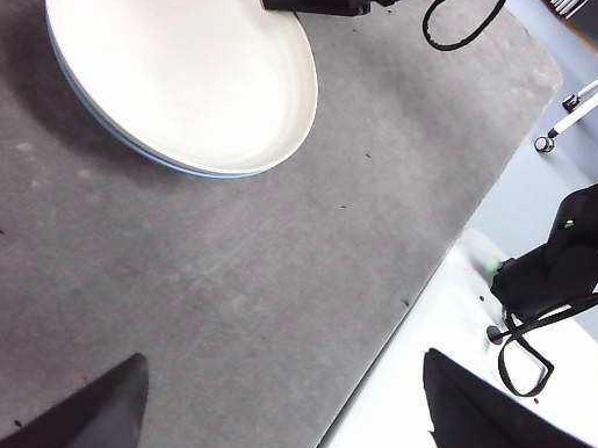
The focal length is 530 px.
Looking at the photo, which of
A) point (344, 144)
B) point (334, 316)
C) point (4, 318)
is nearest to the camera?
point (4, 318)

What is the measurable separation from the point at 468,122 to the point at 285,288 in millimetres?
376

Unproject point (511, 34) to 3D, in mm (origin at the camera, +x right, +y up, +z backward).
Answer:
(330, 295, -842)

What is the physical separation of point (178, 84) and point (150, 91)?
0.025 metres

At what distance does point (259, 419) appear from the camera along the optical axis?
36.3 centimetres

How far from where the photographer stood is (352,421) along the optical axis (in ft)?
1.298

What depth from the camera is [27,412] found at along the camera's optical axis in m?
0.298

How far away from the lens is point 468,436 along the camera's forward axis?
9.5 centimetres

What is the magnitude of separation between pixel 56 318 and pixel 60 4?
0.212 metres

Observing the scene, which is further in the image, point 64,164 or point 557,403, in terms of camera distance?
point 557,403

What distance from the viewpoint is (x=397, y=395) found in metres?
0.427

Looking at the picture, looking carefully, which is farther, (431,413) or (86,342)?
(86,342)

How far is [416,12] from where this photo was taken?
731 mm

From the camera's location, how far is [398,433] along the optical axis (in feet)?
1.345

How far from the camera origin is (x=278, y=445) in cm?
36.1

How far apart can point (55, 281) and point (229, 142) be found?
0.552 feet

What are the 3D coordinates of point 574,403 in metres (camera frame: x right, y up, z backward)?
(0.269, -0.176, -0.521)

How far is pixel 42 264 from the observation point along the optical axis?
340mm

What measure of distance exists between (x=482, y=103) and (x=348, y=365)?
442 mm

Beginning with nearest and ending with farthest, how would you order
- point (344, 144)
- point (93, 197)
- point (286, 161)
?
point (93, 197), point (286, 161), point (344, 144)

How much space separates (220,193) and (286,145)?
0.067 metres

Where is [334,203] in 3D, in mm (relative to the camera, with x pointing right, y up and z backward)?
(34, 19, -494)

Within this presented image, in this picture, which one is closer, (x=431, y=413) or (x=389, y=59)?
(x=431, y=413)
